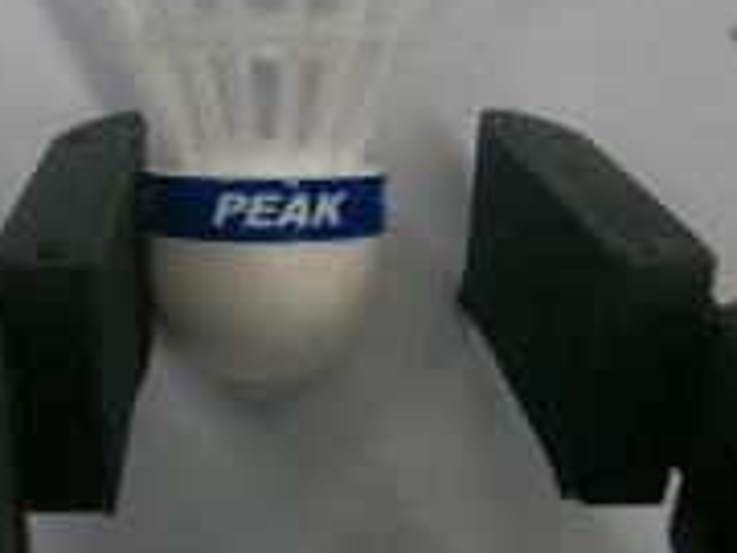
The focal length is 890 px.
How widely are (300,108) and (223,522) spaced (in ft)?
0.18

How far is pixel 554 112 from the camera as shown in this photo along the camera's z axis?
0.379ft

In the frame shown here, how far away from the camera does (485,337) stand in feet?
0.32

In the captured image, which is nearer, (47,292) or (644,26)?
(47,292)

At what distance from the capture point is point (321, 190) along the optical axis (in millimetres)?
77

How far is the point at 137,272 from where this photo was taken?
81 mm

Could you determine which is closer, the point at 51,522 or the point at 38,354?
the point at 38,354

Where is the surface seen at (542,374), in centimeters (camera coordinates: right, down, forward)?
(1.5, 0.9, 8.5)

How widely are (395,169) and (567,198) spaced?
0.04 m

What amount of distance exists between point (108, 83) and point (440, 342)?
0.171ft

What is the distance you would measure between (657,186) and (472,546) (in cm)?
5.0

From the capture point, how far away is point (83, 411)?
69 millimetres

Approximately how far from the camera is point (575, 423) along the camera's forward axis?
3.09 inches

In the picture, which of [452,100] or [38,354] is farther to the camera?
[452,100]

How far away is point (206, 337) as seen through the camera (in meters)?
0.08

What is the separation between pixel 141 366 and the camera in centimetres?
8.5

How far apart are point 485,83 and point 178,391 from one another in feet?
0.18

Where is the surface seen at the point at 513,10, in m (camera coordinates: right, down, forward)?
(0.018, -0.034, 0.116)

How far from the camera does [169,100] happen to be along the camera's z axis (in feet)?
0.25

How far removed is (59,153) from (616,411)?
5.5 centimetres

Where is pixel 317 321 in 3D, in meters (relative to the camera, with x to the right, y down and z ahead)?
(-0.005, 0.004, 0.082)
